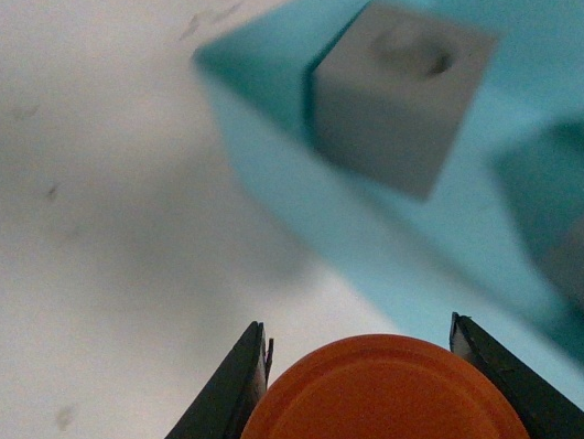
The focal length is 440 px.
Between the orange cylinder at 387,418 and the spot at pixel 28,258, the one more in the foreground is the orange cylinder at 387,418.
